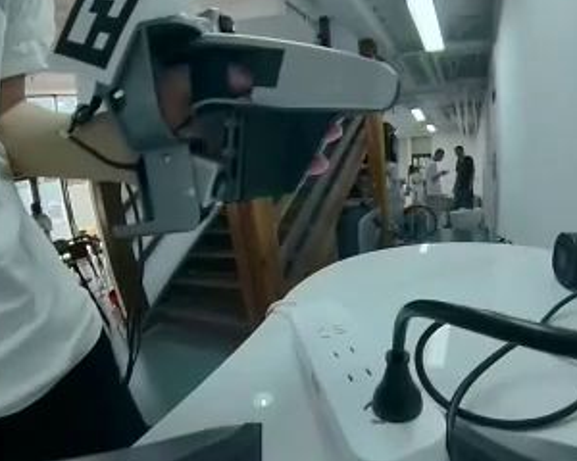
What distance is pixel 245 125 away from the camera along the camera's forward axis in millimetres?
172

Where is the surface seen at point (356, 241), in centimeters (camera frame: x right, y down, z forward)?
(59.1, 8.6, 249.9)

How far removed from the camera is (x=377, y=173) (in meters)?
3.011

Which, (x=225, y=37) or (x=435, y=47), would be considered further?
(x=435, y=47)

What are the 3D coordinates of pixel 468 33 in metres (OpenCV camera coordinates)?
(1.795, -2.226, 2.551)

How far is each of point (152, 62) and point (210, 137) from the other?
5.0cm

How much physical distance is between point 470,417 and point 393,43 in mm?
3880

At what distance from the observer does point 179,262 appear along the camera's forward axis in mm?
2666

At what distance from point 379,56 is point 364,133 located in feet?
3.536

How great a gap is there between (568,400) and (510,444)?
16.9cm

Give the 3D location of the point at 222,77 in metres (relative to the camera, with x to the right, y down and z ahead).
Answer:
(-0.034, -0.076, 0.143)

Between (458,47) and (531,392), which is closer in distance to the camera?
(531,392)

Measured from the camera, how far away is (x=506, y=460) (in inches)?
1.66

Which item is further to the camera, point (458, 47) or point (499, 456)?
point (458, 47)

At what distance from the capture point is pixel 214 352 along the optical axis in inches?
73.75

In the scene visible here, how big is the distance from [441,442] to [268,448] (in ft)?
0.373

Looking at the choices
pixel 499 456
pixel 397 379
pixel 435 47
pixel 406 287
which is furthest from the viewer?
pixel 435 47

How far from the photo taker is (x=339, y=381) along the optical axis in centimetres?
17.7

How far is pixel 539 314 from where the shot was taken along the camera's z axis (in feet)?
0.755

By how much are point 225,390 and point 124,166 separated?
19.0 cm

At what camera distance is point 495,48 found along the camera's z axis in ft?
7.463

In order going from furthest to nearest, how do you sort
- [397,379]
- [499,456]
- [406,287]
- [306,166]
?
[406,287] → [306,166] → [397,379] → [499,456]

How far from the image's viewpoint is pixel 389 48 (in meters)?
3.042
